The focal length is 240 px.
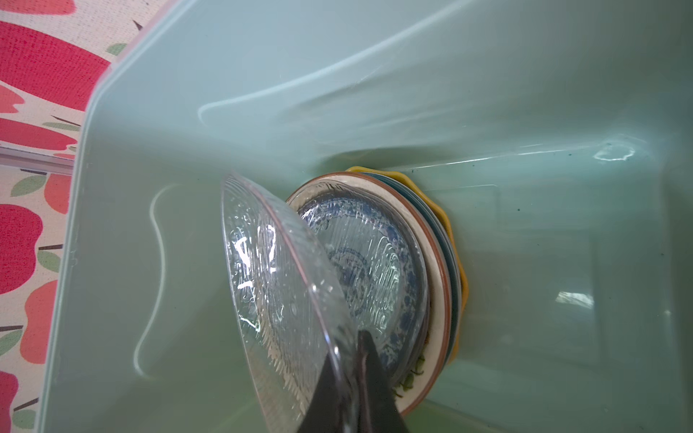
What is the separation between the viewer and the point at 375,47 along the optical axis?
4.15 inches

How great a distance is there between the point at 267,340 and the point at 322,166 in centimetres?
15.6

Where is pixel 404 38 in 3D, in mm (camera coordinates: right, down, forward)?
(22, -65, 99)

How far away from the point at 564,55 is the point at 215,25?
0.146 meters

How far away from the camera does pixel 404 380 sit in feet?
0.550

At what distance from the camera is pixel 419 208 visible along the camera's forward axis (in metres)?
0.185

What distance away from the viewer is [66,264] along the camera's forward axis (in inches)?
6.04

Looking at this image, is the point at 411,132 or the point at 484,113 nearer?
the point at 484,113

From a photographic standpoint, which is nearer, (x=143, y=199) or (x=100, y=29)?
(x=143, y=199)

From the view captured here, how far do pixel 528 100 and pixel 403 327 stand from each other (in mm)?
154

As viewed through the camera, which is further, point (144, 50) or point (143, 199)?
point (143, 199)

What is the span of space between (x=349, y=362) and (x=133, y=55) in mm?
168

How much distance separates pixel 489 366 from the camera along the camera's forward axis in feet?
0.623

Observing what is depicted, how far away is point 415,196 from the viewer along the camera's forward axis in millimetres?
194

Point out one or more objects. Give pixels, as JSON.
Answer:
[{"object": "yellow scalloped plate", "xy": [463, 284]}]

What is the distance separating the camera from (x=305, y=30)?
99mm

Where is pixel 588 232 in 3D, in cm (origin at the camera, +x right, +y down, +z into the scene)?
(16.5, 1.7, 16.8)

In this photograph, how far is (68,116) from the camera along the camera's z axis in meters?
0.388
